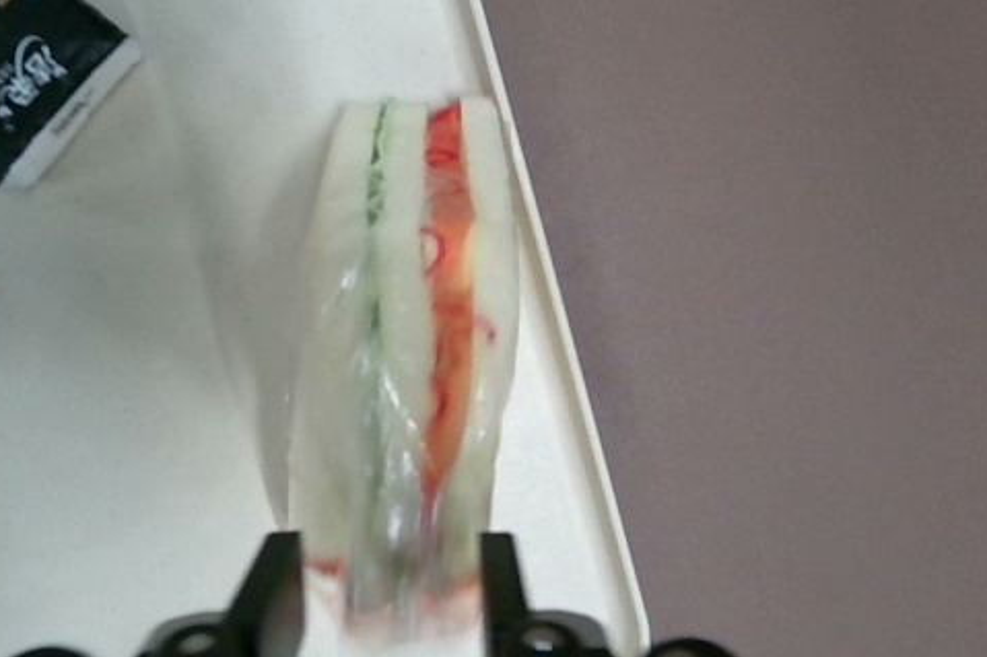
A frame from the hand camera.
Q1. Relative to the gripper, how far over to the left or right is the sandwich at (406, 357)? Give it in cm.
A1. Right: 0.1cm

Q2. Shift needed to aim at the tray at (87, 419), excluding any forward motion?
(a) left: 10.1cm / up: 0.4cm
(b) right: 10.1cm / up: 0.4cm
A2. a

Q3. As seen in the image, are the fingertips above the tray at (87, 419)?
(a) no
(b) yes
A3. a

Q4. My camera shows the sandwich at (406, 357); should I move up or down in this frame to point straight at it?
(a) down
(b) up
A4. b

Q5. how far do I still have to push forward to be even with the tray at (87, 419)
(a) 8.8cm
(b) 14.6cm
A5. a

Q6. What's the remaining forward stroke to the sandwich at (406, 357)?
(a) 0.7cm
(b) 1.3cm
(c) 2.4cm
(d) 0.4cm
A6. c

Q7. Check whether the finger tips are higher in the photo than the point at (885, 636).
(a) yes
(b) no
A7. a

